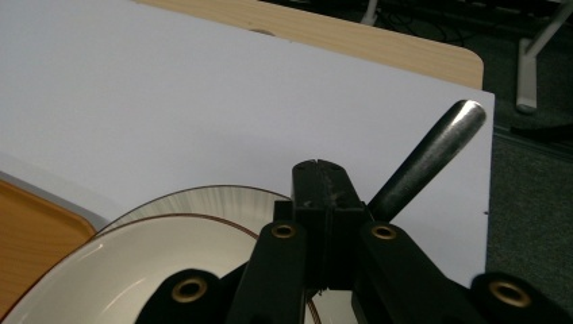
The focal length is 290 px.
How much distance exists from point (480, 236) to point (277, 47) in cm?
23.1

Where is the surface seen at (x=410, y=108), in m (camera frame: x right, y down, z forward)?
(0.103, -0.045, 0.242)

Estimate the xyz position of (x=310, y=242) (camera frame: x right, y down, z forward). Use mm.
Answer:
(7, 21, 79)

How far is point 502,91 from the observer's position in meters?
1.18

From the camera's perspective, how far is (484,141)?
226mm

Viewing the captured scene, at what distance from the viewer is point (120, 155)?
220mm

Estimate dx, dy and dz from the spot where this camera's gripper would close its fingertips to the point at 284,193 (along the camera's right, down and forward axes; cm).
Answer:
(-1.0, 1.3, 8.9)

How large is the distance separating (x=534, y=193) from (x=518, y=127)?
0.906 ft

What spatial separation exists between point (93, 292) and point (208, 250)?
4.7 cm

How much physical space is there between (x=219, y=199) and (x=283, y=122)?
0.303 ft

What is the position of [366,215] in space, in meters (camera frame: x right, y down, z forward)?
(0.022, 0.014, 0.079)

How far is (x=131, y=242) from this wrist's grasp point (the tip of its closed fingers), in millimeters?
74

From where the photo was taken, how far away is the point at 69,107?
24.9 centimetres

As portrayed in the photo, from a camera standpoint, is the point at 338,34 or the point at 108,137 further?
the point at 338,34

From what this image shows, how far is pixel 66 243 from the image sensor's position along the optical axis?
18.1 centimetres

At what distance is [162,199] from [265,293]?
133mm

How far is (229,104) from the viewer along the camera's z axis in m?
0.25

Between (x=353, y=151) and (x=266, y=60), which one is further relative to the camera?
(x=266, y=60)

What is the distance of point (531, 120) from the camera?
42.96 inches

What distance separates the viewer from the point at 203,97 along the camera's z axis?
0.25m

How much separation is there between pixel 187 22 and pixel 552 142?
126.6cm

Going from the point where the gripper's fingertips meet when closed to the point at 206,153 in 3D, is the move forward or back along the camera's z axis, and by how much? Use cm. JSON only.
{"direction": "forward", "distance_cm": 10.8}

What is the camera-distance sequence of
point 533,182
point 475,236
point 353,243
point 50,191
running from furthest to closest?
point 533,182, point 50,191, point 475,236, point 353,243

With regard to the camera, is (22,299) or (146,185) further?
(146,185)

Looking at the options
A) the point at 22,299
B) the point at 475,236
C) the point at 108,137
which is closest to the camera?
the point at 22,299

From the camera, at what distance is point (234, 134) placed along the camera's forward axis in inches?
9.05

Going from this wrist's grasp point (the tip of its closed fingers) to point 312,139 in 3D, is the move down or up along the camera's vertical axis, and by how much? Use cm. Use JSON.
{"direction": "up", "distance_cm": 2.6}
